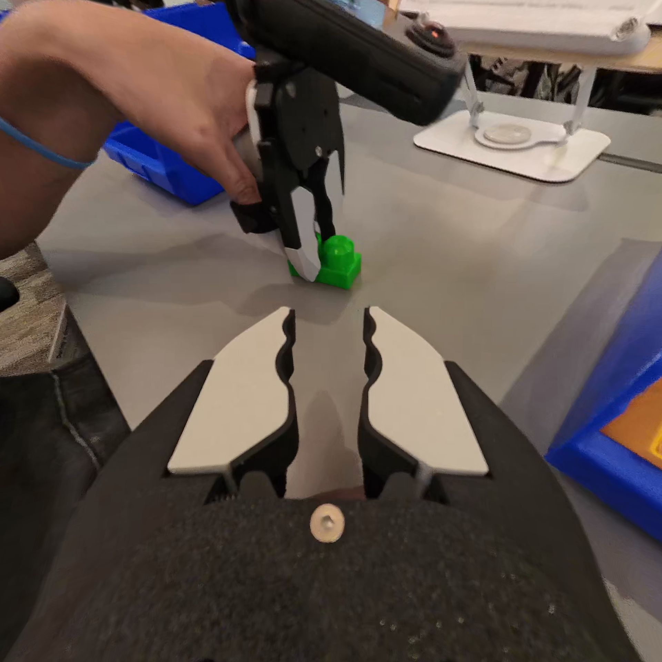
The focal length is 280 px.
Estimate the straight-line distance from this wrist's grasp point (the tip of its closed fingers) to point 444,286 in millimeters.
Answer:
152

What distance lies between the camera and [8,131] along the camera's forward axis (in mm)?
177

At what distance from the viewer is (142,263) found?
307 mm

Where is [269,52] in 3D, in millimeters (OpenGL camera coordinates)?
(-31, 140, -140)

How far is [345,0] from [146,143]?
468mm

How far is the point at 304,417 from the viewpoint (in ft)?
0.624

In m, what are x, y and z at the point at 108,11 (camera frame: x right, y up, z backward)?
(-0.124, 0.178, -0.155)

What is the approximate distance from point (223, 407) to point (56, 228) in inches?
18.62

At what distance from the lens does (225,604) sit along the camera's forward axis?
40 millimetres

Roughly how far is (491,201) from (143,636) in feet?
1.326

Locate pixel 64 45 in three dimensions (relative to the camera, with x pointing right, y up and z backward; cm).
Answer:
(-14.5, 15.6, -15.2)

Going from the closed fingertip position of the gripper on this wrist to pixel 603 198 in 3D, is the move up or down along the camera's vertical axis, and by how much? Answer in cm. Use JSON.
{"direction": "up", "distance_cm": 13.7}

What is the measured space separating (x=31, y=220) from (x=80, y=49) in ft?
0.506

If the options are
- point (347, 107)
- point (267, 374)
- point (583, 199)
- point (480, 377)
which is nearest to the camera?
point (267, 374)

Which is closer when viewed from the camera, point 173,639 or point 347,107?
point 173,639

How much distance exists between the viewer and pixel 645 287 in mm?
213

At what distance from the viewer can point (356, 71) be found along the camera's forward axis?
128 millimetres

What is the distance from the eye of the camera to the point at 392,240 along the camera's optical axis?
29.6cm

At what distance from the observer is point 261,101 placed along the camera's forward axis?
144 mm

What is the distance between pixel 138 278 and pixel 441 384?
325mm

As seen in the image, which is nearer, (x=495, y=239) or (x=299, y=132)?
(x=299, y=132)

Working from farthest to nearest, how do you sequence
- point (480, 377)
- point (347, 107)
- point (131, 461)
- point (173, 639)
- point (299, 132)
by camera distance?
point (347, 107) → point (480, 377) → point (299, 132) → point (131, 461) → point (173, 639)

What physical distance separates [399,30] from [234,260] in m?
0.229

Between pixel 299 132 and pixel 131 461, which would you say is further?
pixel 299 132

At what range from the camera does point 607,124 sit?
1.353 feet

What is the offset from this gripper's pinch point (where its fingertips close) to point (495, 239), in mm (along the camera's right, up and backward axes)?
(169, 83, -140)

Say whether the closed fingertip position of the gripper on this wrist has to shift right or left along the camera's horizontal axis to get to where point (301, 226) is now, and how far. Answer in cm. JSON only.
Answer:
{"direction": "left", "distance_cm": 2.1}
